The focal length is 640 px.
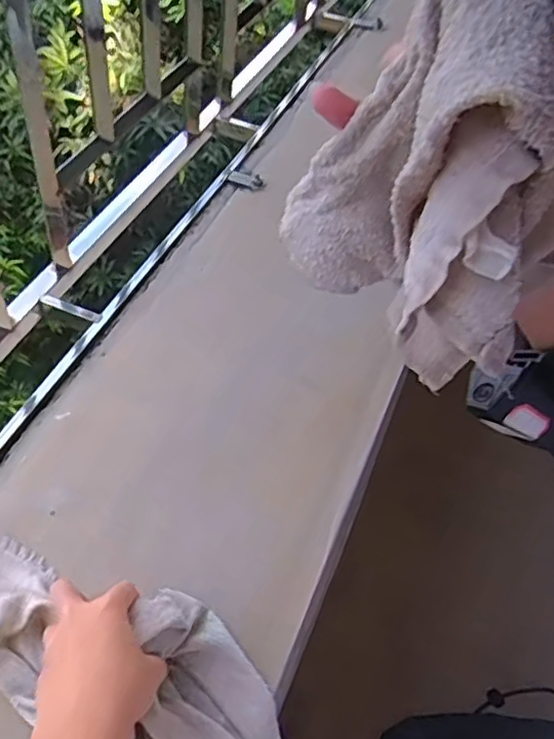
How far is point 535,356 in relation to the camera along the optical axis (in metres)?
0.371

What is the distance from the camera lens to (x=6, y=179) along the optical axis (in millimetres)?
606

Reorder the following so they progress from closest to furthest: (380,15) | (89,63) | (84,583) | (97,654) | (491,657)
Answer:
(97,654), (84,583), (89,63), (380,15), (491,657)

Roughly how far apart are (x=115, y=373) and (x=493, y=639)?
45.68 inches

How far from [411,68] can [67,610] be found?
0.332m

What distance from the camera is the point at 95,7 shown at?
23.45 inches

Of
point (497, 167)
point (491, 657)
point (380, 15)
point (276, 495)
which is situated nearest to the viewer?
point (497, 167)

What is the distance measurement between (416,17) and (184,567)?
1.270ft

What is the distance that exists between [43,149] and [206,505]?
359 mm

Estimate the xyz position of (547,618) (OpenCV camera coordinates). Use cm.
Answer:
(56.1, 52.6, 137.6)

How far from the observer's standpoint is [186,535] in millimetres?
498

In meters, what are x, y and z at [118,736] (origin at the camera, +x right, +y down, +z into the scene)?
(-0.078, 0.181, 0.298)

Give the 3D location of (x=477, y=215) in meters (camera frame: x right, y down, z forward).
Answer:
(0.066, -0.051, 0.227)

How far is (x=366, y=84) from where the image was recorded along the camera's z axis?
1.247 m

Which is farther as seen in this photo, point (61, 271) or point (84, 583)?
point (61, 271)

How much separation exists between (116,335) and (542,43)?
474 mm

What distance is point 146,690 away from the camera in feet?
1.107

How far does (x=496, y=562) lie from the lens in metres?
1.376

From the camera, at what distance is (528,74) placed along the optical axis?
0.704ft

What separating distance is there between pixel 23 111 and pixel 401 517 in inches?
42.78

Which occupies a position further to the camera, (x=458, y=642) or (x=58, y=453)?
(x=458, y=642)

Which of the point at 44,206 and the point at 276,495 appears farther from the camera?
the point at 44,206

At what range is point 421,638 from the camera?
138.6 centimetres
